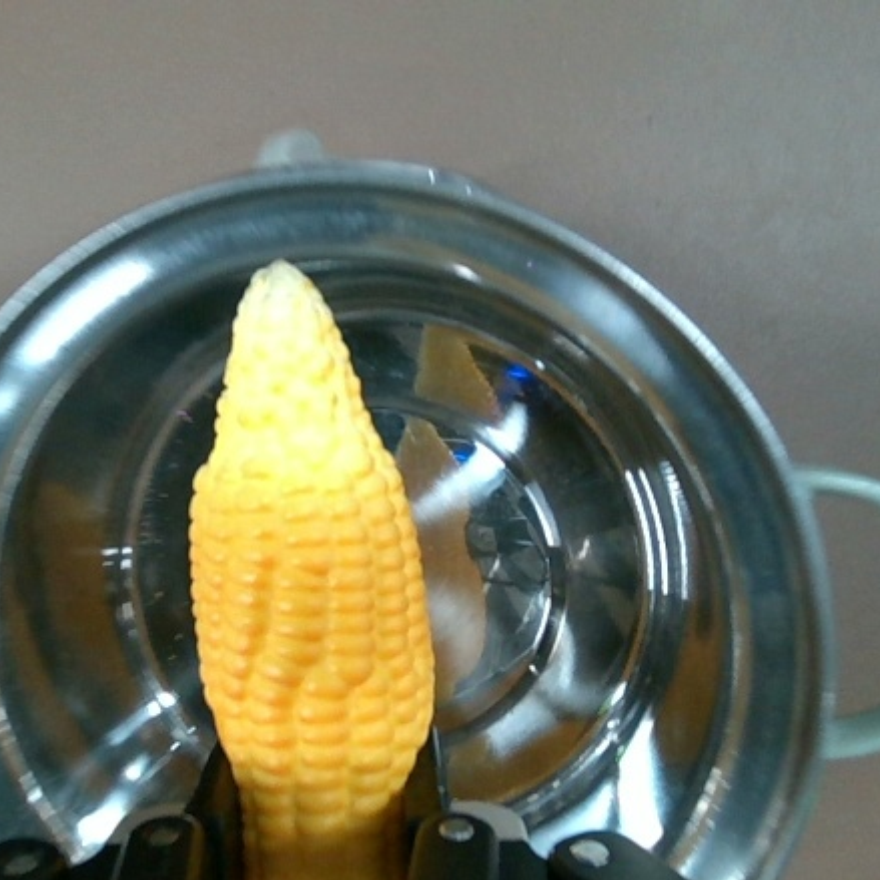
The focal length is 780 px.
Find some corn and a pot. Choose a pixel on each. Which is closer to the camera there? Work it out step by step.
Corn: pixel (317, 662), depth ≈ 13.7 cm
Pot: pixel (77, 706), depth ≈ 21.1 cm
Comparison: 13.7 < 21.1
Closer: corn
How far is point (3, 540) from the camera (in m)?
0.193
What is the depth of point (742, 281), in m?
0.282
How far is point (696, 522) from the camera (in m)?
0.190
